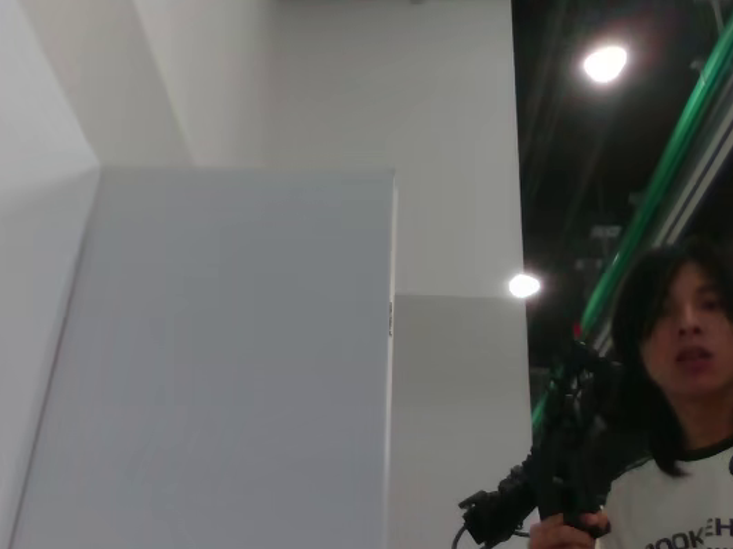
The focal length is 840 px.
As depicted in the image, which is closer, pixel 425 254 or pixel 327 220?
pixel 327 220

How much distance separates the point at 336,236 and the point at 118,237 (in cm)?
27.1

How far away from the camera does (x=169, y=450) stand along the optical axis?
89.3cm

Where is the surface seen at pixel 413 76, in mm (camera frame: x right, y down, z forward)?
(132, -563, 2419)

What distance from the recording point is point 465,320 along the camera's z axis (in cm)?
205.9

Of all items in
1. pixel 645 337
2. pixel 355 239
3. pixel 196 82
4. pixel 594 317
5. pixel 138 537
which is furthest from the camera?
pixel 594 317

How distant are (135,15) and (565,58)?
9.185ft

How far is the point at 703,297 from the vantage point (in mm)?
1176

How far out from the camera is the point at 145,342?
3.154 feet

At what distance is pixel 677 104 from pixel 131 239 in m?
3.36

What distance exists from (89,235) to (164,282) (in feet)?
0.40

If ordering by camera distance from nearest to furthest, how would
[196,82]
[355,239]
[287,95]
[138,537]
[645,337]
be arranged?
[138,537]
[355,239]
[645,337]
[196,82]
[287,95]

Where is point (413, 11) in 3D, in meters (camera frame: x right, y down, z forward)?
(0.138, -0.780, 2.536)

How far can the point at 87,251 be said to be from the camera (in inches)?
40.40

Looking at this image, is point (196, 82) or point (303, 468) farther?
point (196, 82)

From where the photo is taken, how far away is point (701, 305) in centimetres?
117.2

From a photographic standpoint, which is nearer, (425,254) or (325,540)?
(325,540)

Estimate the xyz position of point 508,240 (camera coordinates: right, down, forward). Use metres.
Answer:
(0.363, -0.086, 2.172)

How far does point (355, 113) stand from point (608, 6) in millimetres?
1685

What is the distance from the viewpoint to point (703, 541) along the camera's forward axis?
42.34 inches

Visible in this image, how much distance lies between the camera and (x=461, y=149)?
230.2cm

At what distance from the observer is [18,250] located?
34.40 inches

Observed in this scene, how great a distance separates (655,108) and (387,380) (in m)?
3.35
